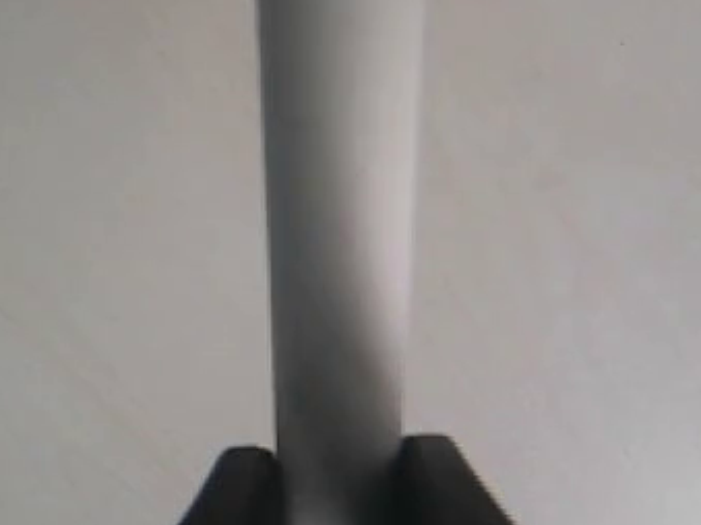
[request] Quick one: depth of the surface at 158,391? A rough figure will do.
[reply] 27 centimetres.
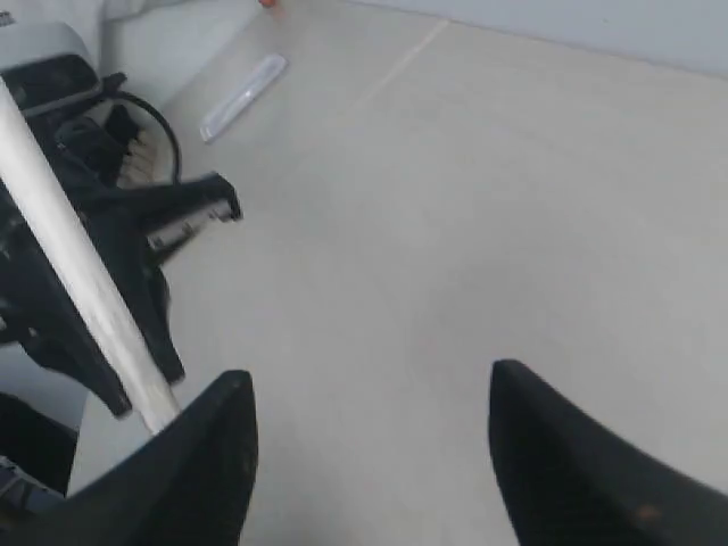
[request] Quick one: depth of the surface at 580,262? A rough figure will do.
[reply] 37 centimetres.
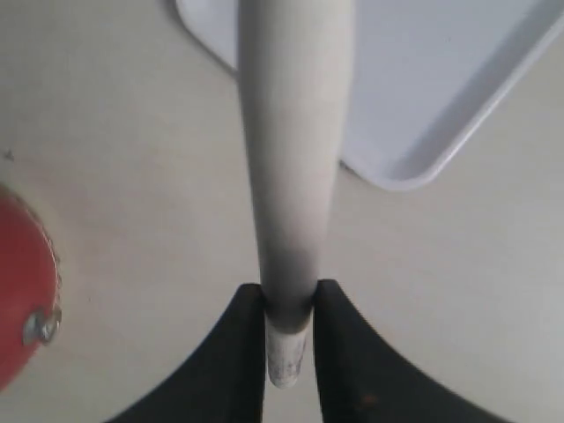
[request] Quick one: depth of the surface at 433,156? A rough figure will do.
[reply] 27 centimetres.
